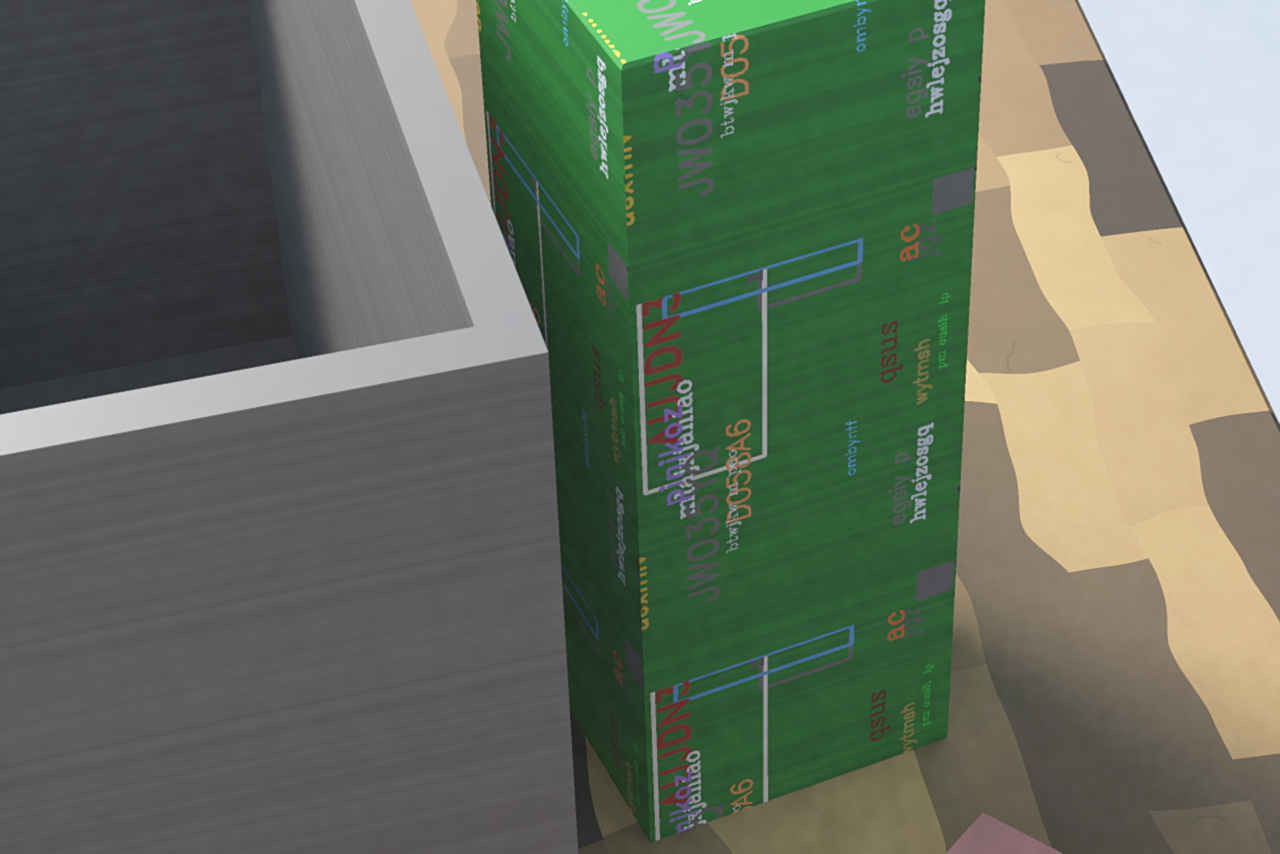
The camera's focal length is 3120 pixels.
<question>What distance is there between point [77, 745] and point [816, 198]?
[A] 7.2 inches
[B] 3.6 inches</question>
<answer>[A] 7.2 inches</answer>
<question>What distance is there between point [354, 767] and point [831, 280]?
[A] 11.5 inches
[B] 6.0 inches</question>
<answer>[B] 6.0 inches</answer>
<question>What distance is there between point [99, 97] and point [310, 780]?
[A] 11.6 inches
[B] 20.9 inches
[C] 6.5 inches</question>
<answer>[A] 11.6 inches</answer>
